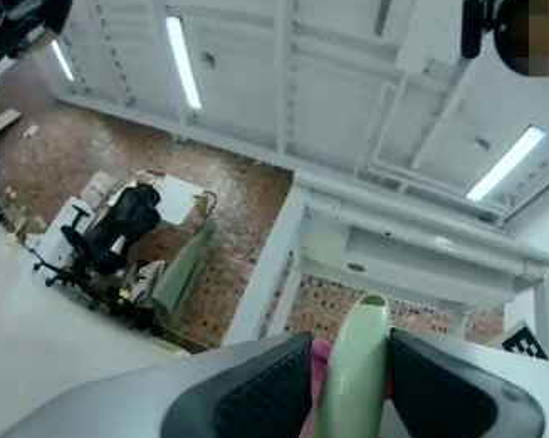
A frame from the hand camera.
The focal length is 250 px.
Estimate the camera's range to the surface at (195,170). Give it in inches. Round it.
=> ~140 inches
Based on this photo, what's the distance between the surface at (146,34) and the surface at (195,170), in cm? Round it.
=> ~206 centimeters
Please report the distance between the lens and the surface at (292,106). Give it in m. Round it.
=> ~3.13 meters
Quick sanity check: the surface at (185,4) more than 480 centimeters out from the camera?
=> nope
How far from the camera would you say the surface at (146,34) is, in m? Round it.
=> ~3.09 meters
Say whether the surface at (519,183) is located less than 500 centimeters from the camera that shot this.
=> yep
